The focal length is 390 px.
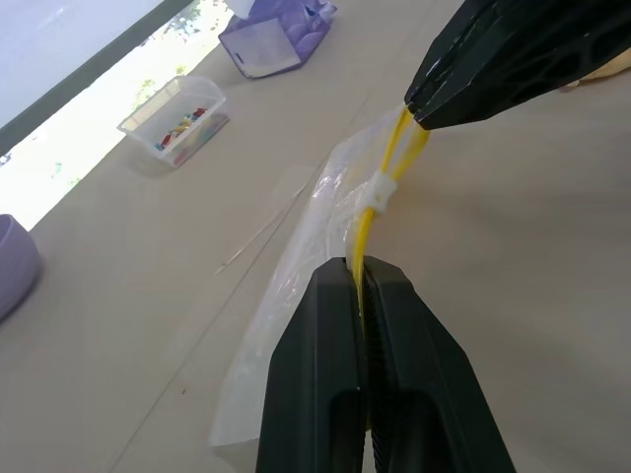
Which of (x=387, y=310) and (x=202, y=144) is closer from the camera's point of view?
(x=387, y=310)

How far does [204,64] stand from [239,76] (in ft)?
0.446

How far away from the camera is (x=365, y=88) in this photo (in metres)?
0.339

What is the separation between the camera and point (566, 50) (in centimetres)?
8.9

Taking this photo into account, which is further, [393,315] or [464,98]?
[464,98]

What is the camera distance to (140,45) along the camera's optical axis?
27.29 inches

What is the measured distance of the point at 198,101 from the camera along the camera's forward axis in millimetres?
442

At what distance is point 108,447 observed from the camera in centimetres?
22.2

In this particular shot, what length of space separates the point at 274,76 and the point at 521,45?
40.3 centimetres

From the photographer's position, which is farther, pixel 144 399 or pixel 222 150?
pixel 222 150

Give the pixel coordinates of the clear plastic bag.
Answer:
[296, 286]

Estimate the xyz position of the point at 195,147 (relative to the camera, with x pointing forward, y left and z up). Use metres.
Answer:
(0.416, 0.127, 0.101)

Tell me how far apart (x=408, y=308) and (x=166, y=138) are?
0.418m

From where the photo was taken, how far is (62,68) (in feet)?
2.012

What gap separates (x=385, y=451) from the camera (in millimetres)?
67

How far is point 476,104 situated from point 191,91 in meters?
0.422

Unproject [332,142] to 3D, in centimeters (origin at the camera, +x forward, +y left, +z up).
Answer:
(31.0, -1.4, 7.9)

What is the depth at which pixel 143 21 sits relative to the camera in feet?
2.236
